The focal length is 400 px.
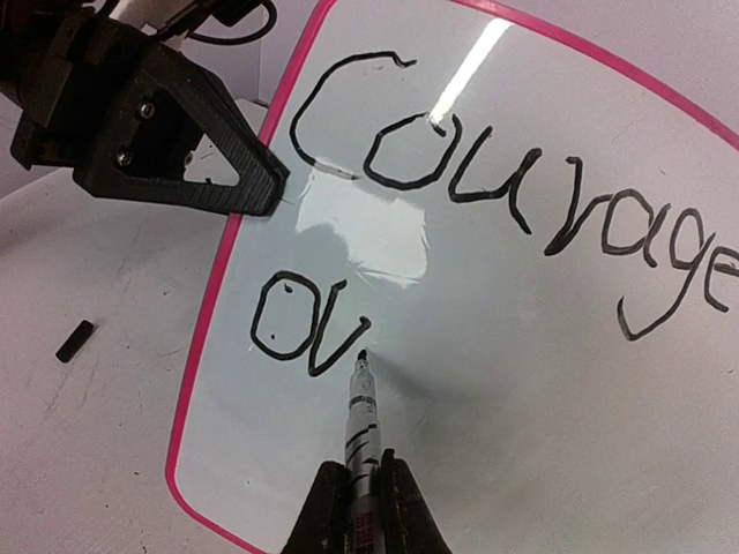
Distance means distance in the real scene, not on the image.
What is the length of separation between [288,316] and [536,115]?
0.12 m

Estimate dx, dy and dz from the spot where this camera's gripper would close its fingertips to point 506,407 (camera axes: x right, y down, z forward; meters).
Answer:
(0.054, -0.001, 0.047)

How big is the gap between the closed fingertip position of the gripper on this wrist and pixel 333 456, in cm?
7.3

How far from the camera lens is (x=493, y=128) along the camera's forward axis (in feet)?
0.43

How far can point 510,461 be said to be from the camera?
14.3 cm

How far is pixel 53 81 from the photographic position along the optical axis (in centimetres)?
10.3

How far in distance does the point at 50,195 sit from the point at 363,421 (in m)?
0.54

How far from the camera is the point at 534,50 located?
0.12 meters

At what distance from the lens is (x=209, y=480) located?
17.8cm

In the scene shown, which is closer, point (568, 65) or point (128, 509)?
point (568, 65)

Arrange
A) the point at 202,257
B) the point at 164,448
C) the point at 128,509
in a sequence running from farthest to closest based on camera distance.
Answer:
1. the point at 202,257
2. the point at 164,448
3. the point at 128,509

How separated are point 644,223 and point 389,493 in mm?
128

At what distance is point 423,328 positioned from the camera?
0.14m

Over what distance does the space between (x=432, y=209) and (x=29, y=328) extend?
0.37 m

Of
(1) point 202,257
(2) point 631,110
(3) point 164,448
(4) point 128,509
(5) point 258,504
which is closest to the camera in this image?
(2) point 631,110

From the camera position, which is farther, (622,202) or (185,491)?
(185,491)

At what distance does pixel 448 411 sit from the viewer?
0.481ft

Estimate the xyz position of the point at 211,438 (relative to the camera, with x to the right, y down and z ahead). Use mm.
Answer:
(-72, 78, 173)

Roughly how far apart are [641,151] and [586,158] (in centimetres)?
2.4

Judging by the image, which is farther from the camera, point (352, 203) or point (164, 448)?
point (164, 448)

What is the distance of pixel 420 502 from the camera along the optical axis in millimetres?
69

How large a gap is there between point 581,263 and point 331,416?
0.376 ft

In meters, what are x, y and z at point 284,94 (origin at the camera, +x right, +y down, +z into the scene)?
(-0.030, -0.072, 0.143)

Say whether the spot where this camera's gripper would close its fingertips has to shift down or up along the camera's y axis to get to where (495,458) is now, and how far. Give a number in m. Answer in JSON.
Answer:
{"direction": "down", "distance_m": 0.023}

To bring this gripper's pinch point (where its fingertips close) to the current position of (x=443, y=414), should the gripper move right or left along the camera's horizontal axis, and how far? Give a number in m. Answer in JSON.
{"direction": "right", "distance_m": 0.030}

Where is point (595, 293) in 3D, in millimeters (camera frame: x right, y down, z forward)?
(86, 6, 128)

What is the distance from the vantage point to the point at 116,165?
5.27 inches
